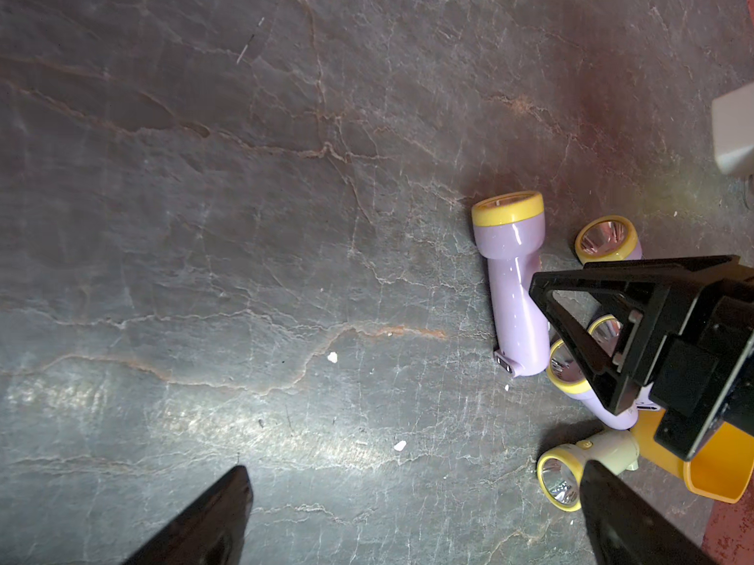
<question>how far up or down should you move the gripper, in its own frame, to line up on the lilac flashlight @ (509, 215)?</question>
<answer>3.7 cm up</answer>
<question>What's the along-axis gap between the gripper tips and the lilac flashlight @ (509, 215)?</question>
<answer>~13.3 cm</answer>
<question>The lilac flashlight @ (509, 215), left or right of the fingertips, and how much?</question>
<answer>5.6 cm right</answer>
